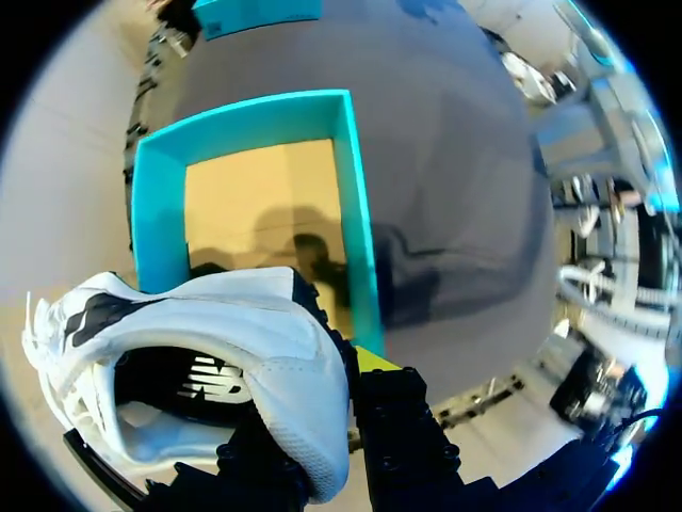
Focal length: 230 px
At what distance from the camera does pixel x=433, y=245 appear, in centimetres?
39.4

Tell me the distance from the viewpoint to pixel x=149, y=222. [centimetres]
22.6

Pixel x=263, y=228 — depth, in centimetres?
35.0

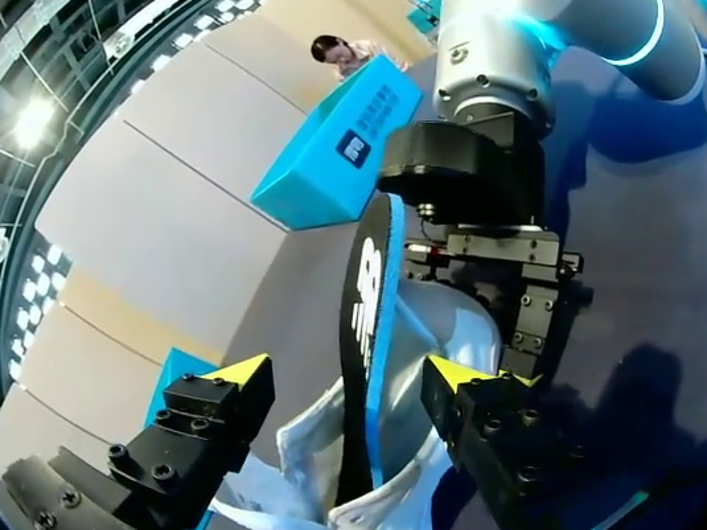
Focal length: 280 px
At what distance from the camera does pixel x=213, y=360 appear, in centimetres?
137.7

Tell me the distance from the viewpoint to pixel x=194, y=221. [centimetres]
134.6

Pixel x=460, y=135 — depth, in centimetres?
10.8

